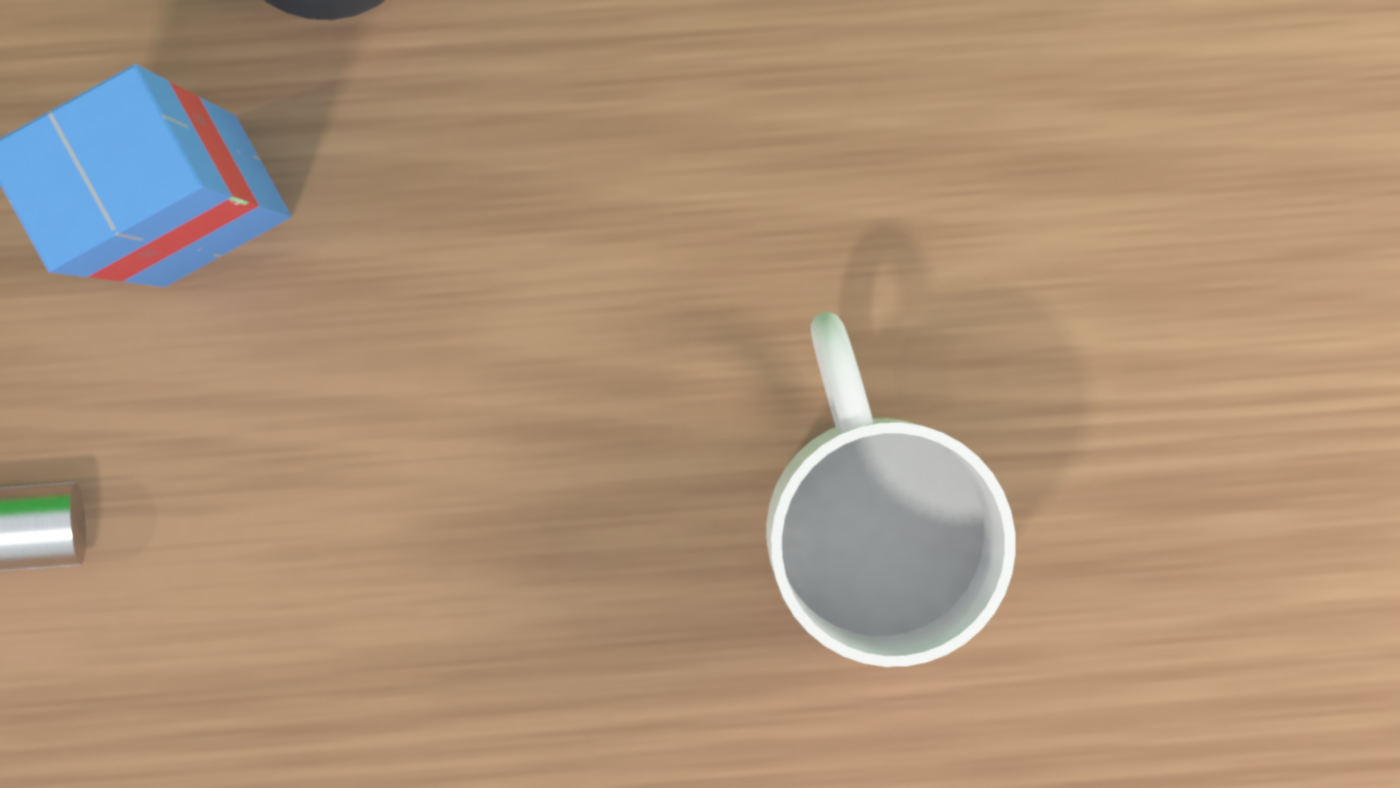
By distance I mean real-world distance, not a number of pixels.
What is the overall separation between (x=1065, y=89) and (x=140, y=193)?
33.9 cm

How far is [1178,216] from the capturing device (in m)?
1.123

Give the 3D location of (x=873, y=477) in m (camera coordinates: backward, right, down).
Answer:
(-1.120, 0.056, 0.027)

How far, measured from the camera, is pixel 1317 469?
3.689ft

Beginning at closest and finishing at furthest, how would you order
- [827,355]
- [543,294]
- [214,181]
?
[214,181] → [827,355] → [543,294]

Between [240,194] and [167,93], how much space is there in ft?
0.175

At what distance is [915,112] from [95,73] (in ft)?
0.878

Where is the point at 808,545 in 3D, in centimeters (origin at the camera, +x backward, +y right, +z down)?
(-112.0, 3.5, 4.9)

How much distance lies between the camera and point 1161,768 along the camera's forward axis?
44.31 inches

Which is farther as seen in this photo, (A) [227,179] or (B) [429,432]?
(B) [429,432]

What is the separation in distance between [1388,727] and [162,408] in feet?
1.356

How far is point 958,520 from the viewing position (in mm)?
1120

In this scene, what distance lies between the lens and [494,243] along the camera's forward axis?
1123 millimetres

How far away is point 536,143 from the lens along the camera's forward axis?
1123 mm

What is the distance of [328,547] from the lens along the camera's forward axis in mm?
1125

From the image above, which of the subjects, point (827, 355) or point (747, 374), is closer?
point (827, 355)

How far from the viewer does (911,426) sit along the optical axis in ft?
3.422

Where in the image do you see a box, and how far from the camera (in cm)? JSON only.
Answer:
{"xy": [137, 182], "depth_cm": 92.1}
